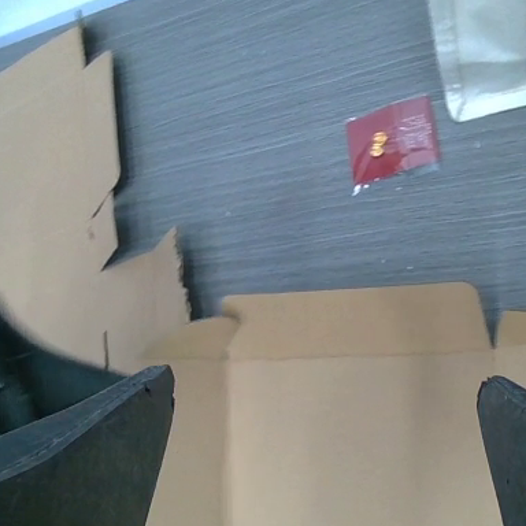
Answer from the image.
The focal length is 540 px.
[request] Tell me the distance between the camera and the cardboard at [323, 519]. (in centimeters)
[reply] 38.7 cm.
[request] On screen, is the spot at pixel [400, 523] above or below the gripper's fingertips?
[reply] Below.
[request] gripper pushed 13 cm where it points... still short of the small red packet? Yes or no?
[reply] Yes.
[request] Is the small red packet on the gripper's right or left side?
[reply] Right.
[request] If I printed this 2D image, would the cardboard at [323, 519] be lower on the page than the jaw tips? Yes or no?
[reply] Yes.
